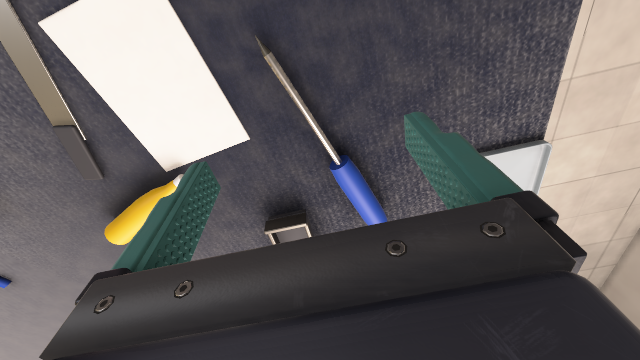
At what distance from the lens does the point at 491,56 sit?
1.172 feet

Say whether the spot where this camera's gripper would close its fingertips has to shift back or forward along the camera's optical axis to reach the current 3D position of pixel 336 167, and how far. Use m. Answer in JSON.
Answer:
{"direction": "forward", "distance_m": 0.255}

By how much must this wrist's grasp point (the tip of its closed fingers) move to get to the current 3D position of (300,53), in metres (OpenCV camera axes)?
(-0.017, -0.147, 0.190)

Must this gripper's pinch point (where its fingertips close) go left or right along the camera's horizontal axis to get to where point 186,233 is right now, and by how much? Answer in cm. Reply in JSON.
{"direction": "left", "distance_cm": 5.1}

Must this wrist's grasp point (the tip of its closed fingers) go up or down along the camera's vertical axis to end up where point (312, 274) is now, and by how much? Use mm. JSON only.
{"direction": "down", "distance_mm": 36}

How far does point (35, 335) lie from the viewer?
670 millimetres

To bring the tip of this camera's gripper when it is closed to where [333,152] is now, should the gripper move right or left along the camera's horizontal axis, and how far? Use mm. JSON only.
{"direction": "right", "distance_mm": 28}

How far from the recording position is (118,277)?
0.07 m

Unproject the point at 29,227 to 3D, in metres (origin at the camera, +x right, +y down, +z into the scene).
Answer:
(-0.516, 0.084, 0.475)

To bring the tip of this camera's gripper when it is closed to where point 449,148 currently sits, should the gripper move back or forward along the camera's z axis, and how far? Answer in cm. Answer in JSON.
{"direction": "back", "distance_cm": 4.6}

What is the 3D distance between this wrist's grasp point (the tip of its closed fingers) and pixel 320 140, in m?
0.24

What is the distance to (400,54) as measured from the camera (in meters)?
0.35

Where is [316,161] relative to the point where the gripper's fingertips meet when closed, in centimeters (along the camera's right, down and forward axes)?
(0.2, -1.5, 28.1)

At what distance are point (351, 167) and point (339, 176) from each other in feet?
0.07

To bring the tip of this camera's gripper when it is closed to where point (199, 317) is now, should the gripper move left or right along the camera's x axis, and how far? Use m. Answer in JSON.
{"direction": "left", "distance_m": 0.018}

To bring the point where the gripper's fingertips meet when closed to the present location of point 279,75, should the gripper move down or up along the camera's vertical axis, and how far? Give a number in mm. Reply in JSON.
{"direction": "up", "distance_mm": 114}

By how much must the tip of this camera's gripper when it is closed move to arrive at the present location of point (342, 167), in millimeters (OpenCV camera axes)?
(41, -4, 248)

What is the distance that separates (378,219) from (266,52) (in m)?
0.31

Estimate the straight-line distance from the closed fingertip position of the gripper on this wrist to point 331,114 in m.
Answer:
0.25
